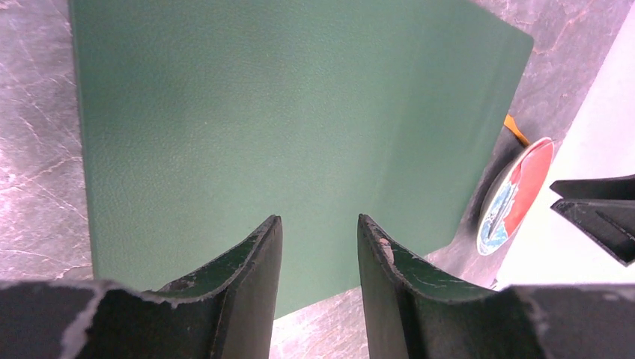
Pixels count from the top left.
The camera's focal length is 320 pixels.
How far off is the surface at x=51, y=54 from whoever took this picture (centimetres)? 13 cm
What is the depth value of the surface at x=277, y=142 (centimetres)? 22 cm
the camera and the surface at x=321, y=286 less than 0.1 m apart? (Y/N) N
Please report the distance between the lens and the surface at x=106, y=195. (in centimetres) 17 cm
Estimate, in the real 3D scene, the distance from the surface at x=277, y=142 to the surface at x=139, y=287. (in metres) 0.13 m
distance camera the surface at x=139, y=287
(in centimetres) 20 cm
